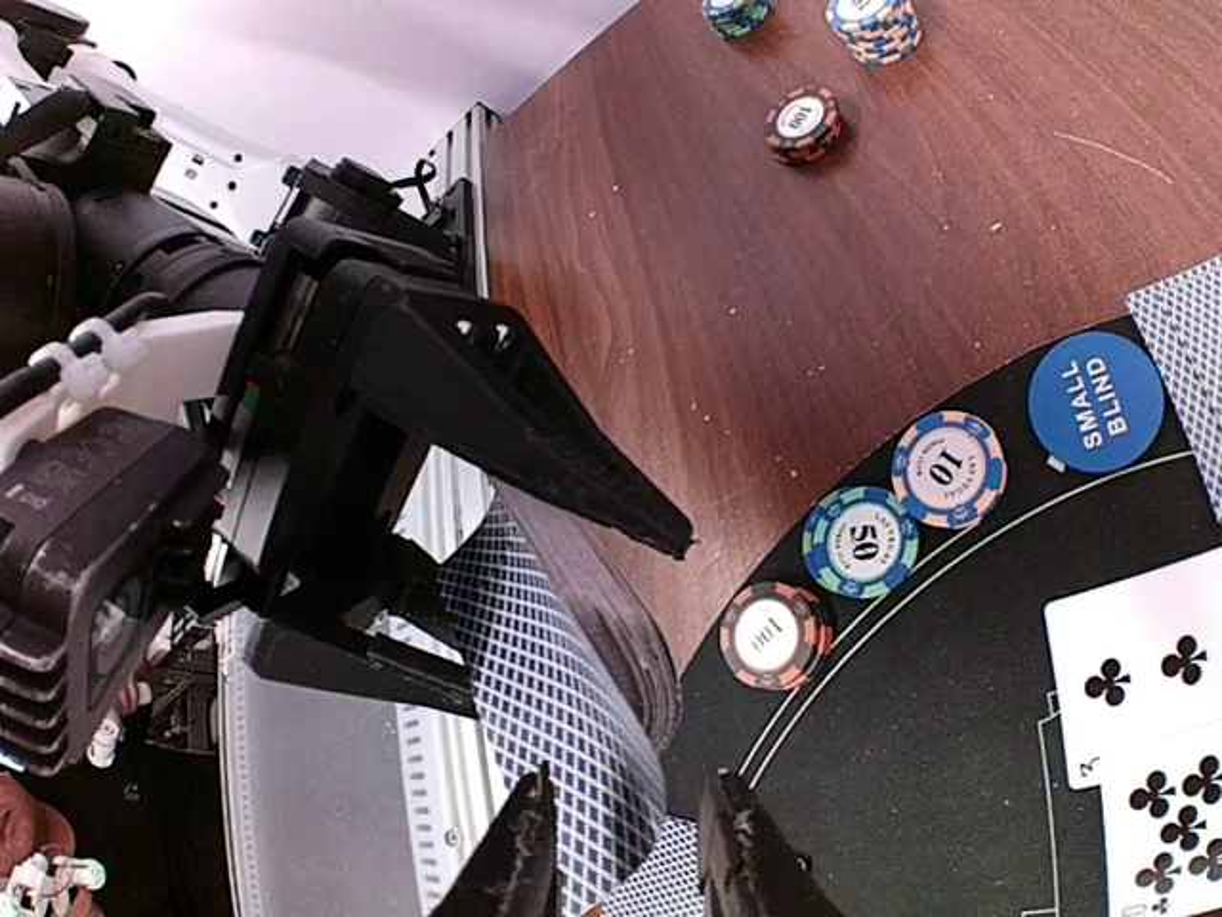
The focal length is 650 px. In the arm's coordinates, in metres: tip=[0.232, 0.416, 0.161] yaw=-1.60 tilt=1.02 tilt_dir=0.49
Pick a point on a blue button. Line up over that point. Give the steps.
Blue button: pixel (1096, 402)
Where the gripper would land: (893, 742)
Offset right in the image ≈ 0.092 m
Offset up in the image ≈ 0.097 m
Image right, in the arm's axes = (cos(yaw), sin(yaw)) = (cos(-1.60), sin(-1.60)) = (-0.029, -1.000)
Image up, in the arm's axes = (-sin(yaw), cos(yaw)) = (1.000, -0.029)
Move = offset right × image right + offset up × image up = 0.092 × (-0.029, -1.000) + 0.097 × (1.000, -0.029) = (0.094, -0.095) m
Target = tip + move = (0.232, 0.416) + (0.094, -0.095) = (0.326, 0.321) m
Distance to move = √(0.094² + (-0.095)²) = 0.134 m
Lined up before moving (within 0.02 m)? 0.134 ≥ 0.02, so no
